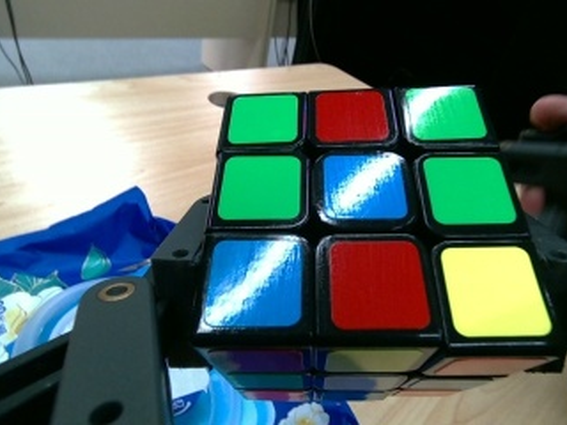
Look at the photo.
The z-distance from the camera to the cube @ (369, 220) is 2.8 in.
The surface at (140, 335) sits 2.4 in from the camera.
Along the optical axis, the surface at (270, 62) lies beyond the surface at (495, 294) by 74.2 in.
